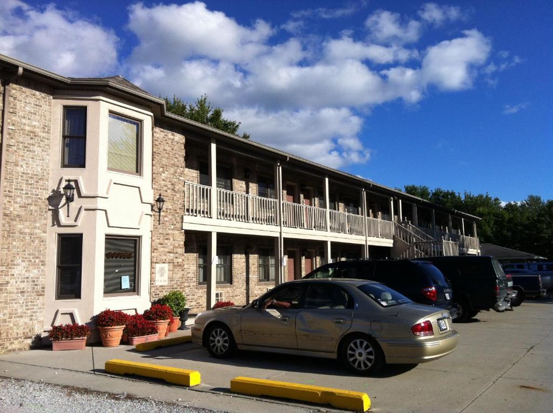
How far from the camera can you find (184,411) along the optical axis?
5.68 m

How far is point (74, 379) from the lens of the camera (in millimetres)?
7445

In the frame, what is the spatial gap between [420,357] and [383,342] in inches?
21.7

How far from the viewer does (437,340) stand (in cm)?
697

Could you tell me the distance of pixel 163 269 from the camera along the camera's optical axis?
508 inches

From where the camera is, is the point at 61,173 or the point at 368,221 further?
the point at 368,221

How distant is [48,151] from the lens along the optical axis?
35.1 ft

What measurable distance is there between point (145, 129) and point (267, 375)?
7491 millimetres

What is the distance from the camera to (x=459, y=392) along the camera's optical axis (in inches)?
245

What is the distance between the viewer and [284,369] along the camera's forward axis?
7.84m

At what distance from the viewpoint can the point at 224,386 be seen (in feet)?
22.4

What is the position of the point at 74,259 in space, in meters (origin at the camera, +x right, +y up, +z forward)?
(-4.54, -1.20, 10.69)

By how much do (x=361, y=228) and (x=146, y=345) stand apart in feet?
46.9

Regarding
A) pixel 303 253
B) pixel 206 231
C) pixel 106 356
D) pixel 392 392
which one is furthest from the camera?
pixel 303 253

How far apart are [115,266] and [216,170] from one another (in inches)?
238

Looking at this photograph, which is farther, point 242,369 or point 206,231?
point 206,231

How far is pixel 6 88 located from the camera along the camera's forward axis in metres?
9.99

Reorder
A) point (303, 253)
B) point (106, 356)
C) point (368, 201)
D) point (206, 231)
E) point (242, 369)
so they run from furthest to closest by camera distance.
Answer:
1. point (368, 201)
2. point (303, 253)
3. point (206, 231)
4. point (106, 356)
5. point (242, 369)

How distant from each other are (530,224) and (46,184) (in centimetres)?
4719

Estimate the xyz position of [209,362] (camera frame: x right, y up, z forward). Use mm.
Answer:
(-1188, -2781, 8477)

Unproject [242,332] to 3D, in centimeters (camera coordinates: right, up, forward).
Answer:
(-60, -221, 834)

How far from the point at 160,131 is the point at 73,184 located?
11.5 ft

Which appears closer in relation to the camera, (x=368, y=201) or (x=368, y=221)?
(x=368, y=221)
